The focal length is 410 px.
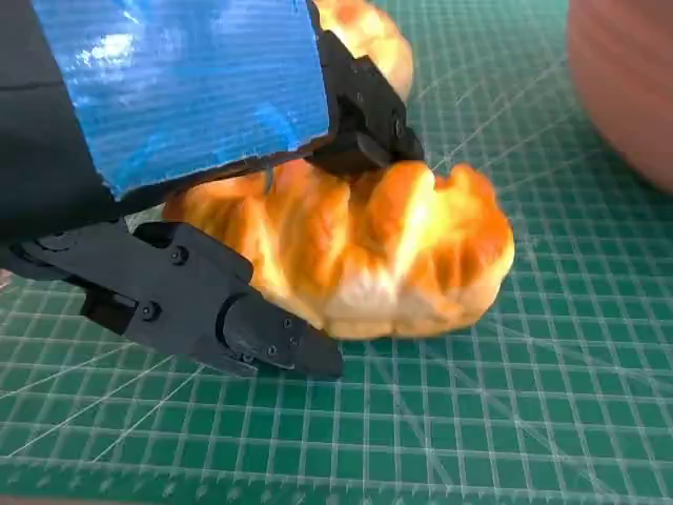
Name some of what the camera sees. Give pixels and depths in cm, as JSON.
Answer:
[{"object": "bread", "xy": [367, 254], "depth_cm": 11.8}]

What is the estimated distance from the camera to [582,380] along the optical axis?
0.440ft

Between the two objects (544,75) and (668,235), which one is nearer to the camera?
(668,235)

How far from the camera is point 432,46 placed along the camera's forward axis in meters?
0.26

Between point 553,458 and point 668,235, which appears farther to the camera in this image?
point 668,235

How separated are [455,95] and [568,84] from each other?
0.221 feet

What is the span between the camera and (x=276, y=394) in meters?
0.13

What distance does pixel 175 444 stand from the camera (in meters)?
0.12

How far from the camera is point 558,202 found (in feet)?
0.59

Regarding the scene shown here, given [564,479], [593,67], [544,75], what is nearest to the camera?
[564,479]

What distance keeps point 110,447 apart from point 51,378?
0.114ft

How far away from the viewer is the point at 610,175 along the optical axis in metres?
0.19

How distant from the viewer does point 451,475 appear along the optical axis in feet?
0.39

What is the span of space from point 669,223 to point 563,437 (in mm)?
110

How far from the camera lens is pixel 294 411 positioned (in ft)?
0.43

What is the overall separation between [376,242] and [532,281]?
0.07 metres

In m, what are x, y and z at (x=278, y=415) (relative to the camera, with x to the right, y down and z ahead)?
(-0.018, 0.050, 0.129)

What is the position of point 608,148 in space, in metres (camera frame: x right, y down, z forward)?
(0.134, -0.052, 0.200)
